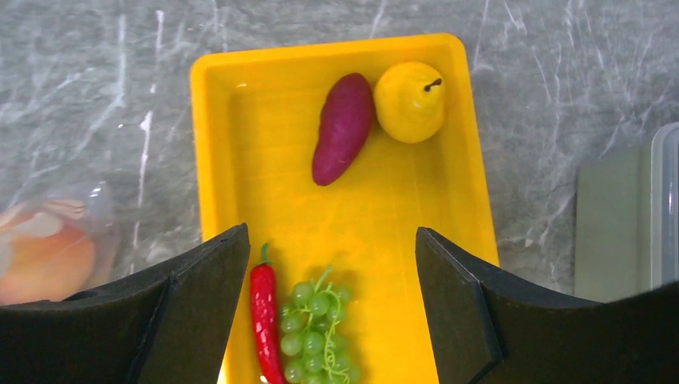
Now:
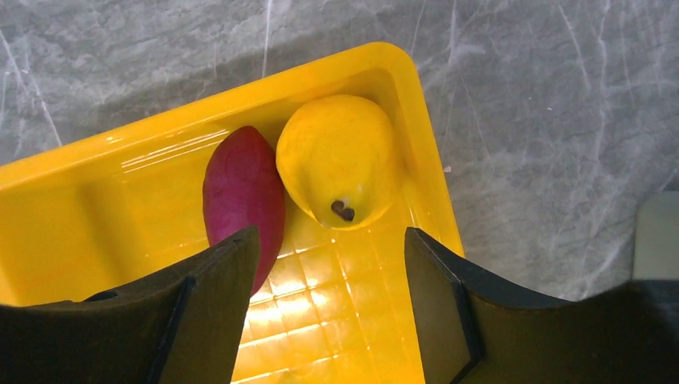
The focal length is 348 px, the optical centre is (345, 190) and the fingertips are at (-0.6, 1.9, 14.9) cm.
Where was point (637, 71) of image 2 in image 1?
[576, 97]
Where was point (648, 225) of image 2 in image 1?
[585, 188]
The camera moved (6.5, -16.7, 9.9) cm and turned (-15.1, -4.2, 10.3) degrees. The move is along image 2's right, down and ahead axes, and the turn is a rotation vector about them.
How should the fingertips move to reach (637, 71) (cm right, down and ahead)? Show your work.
In image 1: (576, 97)
Lens distortion: small
With the camera's turn undone = (576, 97) rotated by (15.1, 4.2, -10.3) degrees = (617, -73)
Shift in y = -73 − 71 = -144 px
Pixels from centre = -73 − 190 = -263 px
Depth = (focal length × move down − pixels from centre × move ahead) / shift = (348 × (-16.7) − (-263) × 9.9) / (-144) = (-5811.6 − (-2603.7)) / (-144) = -3207.9 / (-144) = 22.3 cm
Right of the camera ≈ 19.0 cm
Down from the camera ≈ -7.7 cm
From the fingertips = (right, down, depth) − fingertips = (19.0, -7.7, 22.3) − (-0.6, 1.9, 14.9) = (19.6, -9.6, 7.4) cm
Between the fingers? no
